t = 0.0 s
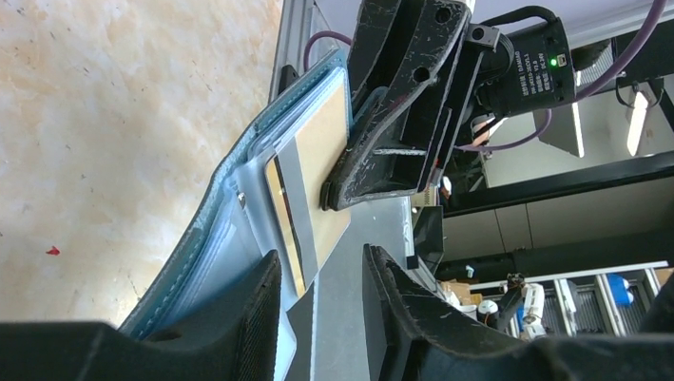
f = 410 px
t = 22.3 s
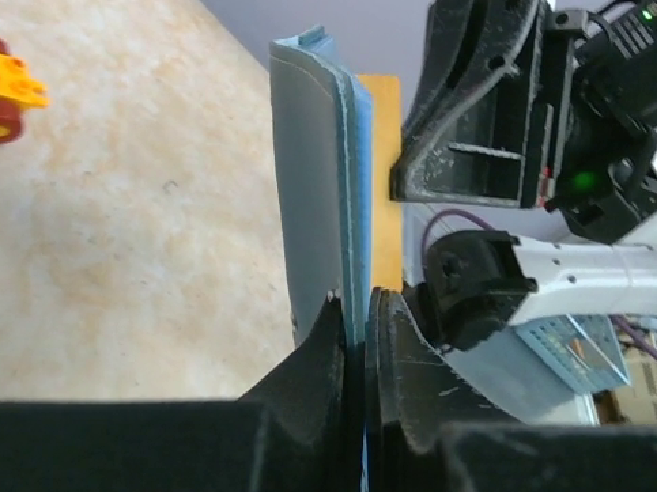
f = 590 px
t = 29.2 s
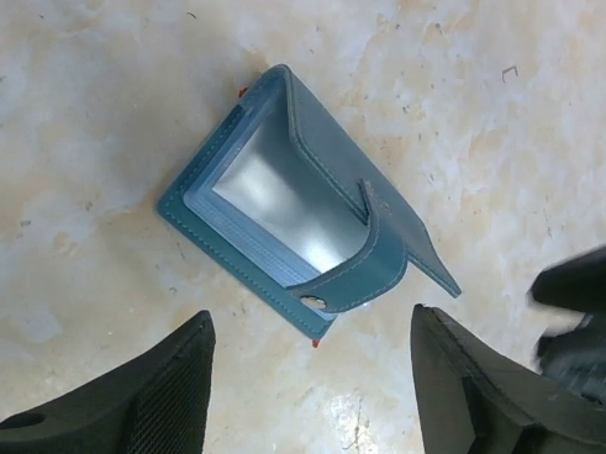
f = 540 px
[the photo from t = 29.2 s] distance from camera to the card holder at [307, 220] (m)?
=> 0.21
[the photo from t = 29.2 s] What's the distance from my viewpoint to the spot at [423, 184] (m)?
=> 0.30
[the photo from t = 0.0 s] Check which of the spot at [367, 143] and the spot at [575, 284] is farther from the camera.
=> spot at [575, 284]
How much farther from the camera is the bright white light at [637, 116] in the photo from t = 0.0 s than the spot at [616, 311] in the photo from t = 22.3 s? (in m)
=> 3.78
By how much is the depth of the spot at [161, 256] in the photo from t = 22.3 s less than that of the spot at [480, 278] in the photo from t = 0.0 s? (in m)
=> 3.61
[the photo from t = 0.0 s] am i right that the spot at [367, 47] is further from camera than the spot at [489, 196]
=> No.
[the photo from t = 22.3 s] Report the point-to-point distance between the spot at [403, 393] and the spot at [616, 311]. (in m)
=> 0.49
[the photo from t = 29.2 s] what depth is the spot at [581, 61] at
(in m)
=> 0.37
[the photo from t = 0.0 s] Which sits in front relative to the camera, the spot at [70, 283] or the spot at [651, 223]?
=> spot at [70, 283]
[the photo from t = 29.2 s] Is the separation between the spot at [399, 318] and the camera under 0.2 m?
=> No.
